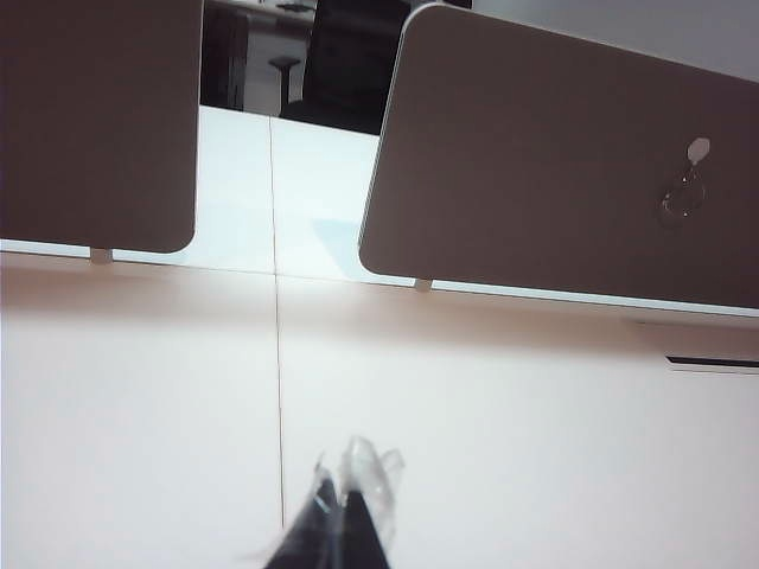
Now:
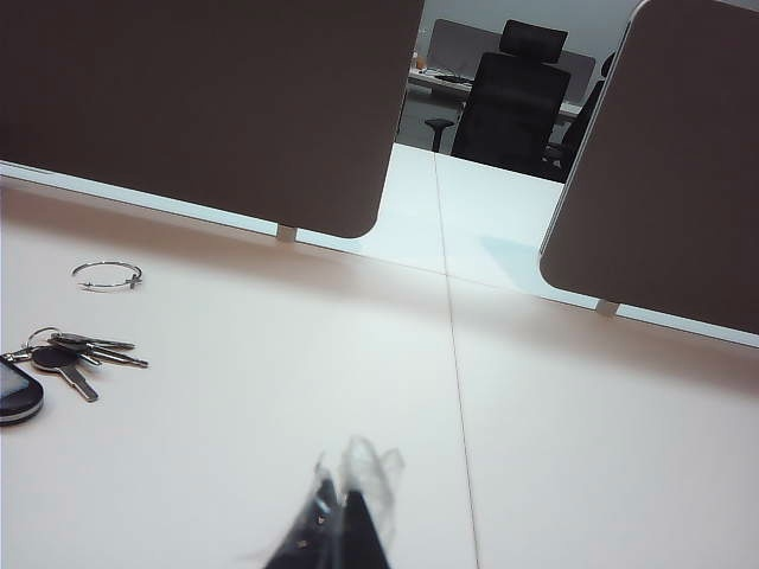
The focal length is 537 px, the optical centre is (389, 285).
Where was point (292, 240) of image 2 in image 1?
[109, 260]
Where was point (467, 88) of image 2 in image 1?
[311, 17]
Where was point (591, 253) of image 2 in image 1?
[401, 241]
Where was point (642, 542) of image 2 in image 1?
[426, 513]
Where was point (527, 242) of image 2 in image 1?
[355, 220]
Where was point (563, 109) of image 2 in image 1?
hidden
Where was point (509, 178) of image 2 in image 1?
[346, 140]
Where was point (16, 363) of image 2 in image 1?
out of view
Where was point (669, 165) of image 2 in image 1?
[455, 161]
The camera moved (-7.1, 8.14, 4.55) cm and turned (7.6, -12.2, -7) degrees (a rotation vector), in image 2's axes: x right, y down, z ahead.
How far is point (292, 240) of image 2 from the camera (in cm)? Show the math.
Same point in image 1: (109, 260)
Lens distortion: small
Corrected for the turn = (109, 260) rotated by (-7.6, 12.2, 7) degrees = (242, 306)
Parallax in y = 306 - 240 = 66 px
Pixels from centre = 306 - 285 = 21 px
Depth = (focal length * move down - pixels from centre * move ahead) / parallax = (537 * 8.14 - 21 * 4.55) / 66 = (4371.18 - 95.55) / 66 = 4275.63 / 66 = 64.8 cm
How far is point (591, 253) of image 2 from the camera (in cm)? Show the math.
Same point in image 1: (401, 241)
Lens distortion: small
Corrected for the turn = (401, 241) rotated by (-7.6, 12.2, 7) degrees = (519, 321)
Parallax in x = 519 - 591 = -72 px
Pixels from centre = 519 - 389 = 130 px
Depth = (focal length * move right - pixels from centre * move ahead) / parallax = (537 * (-7.1) - 130 * 4.55) / (-72) = (-3812.7 - 591.5) / (-72) = -4404.2 / (-72) = 61.2 cm
